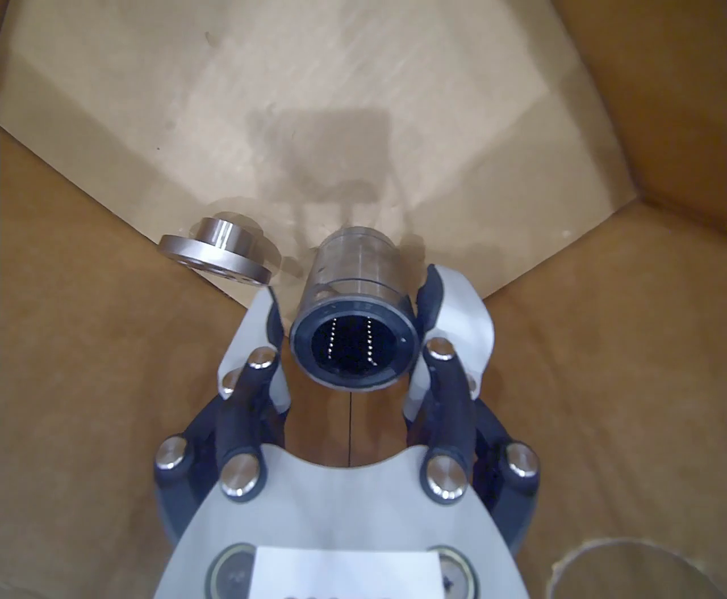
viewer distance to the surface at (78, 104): 4.7 in
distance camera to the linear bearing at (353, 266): 4.4 in
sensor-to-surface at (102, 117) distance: 4.8 in
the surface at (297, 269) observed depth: 6.5 in
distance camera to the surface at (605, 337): 4.3 in
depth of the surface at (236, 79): 4.6 in
